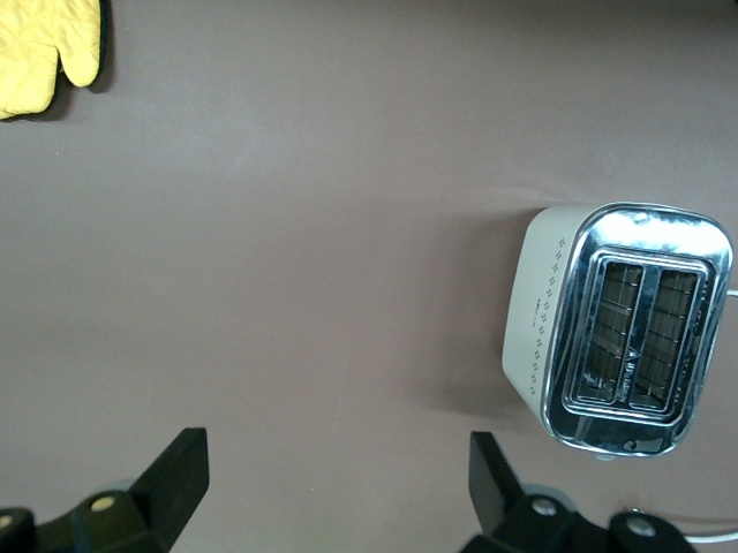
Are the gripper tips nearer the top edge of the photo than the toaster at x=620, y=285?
No.
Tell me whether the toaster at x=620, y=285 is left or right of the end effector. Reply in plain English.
Horizontally, the toaster at x=620, y=285 is offset from the gripper to the right.
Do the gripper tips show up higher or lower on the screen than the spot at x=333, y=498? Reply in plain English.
In the photo, the gripper tips appear higher than the spot at x=333, y=498.
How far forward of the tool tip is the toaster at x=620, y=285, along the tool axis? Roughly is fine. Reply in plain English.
The forward distance from the fingertips along the approach axis to the toaster at x=620, y=285 is 0.28m.
